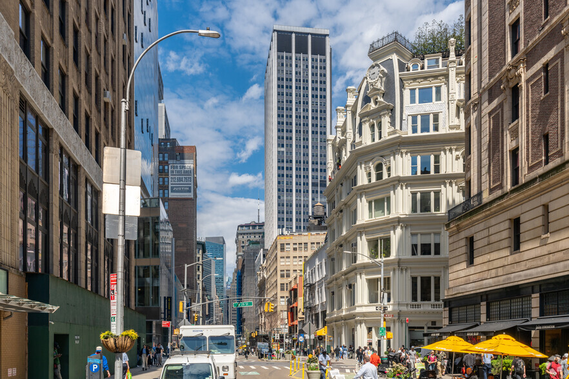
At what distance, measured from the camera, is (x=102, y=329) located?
3550cm

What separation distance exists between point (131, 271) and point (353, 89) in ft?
116

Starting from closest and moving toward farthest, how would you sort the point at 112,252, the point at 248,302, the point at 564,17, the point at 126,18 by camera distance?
the point at 564,17 → the point at 112,252 → the point at 126,18 → the point at 248,302

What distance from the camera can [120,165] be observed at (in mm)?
16672

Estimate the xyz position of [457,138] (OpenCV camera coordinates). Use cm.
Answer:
(1585, -463, 5847)

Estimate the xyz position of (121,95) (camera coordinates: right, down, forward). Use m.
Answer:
(-12.36, -7.12, 48.47)

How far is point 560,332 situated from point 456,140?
113ft

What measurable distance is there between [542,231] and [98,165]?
82.4ft

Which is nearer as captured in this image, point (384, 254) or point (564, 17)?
point (564, 17)

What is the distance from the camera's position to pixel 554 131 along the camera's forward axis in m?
27.4

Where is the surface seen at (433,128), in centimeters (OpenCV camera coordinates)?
(1397, -570, 5975)

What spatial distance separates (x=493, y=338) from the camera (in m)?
22.5

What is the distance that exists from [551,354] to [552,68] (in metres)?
12.2

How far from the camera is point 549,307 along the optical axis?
1056 inches

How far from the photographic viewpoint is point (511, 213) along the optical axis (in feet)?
100

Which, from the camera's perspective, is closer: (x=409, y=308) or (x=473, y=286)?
(x=473, y=286)

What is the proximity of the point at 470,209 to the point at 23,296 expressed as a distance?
2395 cm

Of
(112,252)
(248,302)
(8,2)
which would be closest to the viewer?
(8,2)

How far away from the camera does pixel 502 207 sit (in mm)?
31500

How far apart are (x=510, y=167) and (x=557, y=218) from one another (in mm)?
6216

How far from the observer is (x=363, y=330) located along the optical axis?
2430 inches

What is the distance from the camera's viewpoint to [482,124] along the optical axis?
117 ft

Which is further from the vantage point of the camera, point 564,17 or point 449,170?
point 449,170
